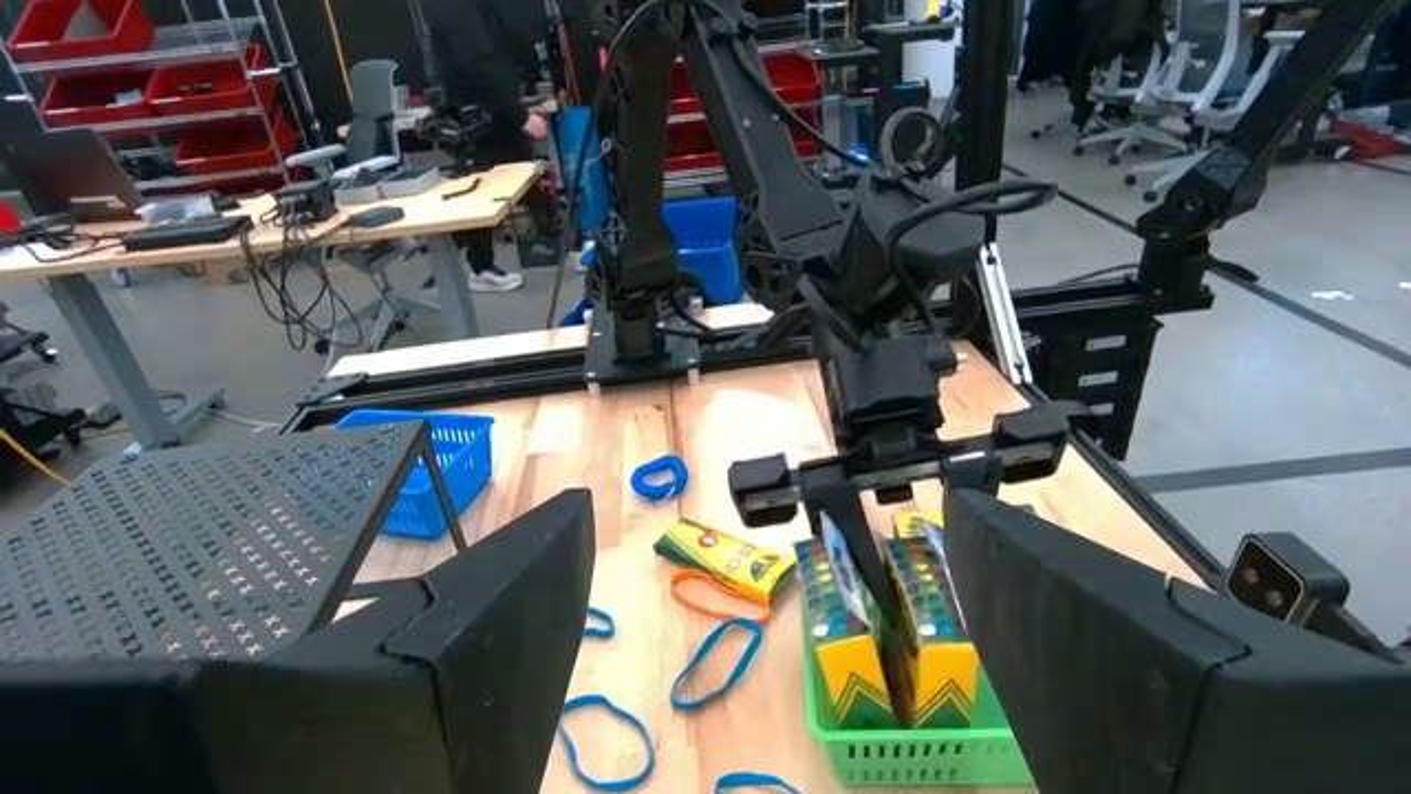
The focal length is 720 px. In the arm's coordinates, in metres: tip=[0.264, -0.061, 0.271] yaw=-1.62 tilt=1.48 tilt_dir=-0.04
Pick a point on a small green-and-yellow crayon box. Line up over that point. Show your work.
Small green-and-yellow crayon box: pixel (841, 616)
Spot straight below the gripper: below the image
Offset right in the image ~ 0.031 m
Offset up in the image ~ 0.173 m
Image right, in the arm's axes = (cos(yaw), sin(yaw)) = (cos(-1.62), sin(-1.62)) = (-0.049, -0.999)
Image up, in the arm's axes = (-sin(yaw), cos(yaw)) = (0.999, -0.049)
Move = offset right * image right + offset up * image up = 0.031 * (-0.049, -0.999) + 0.173 * (0.999, -0.049) = (0.171, -0.039) m
New position = tip + move = (0.264, -0.061) + (0.171, -0.039) = (0.435, -0.100) m
Length of the move = sqrt(0.171**2 + (-0.039)**2) = 0.175 m
Lined up already (within 0.02 m)? 0.175 >= 0.02, so no
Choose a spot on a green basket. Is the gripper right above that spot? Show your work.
Green basket: pixel (933, 757)
Spot straight below the gripper: below the image
Offset right in the image ~ 0.066 m
Offset up in the image ~ 0.141 m
Image right, in the arm's axes = (cos(yaw), sin(yaw)) = (cos(-1.62), sin(-1.62)) = (-0.049, -0.999)
Image up, in the arm's axes = (-sin(yaw), cos(yaw)) = (0.999, -0.049)
Move = offset right * image right + offset up * image up = 0.066 * (-0.049, -0.999) + 0.141 * (0.999, -0.049) = (0.138, -0.073) m
New position = tip + move = (0.264, -0.061) + (0.138, -0.073) = (0.402, -0.134) m
Length of the move = sqrt(0.138**2 + (-0.073)**2) = 0.156 m
Lined up (within 0.02 m)? 0.156 >= 0.02, so no
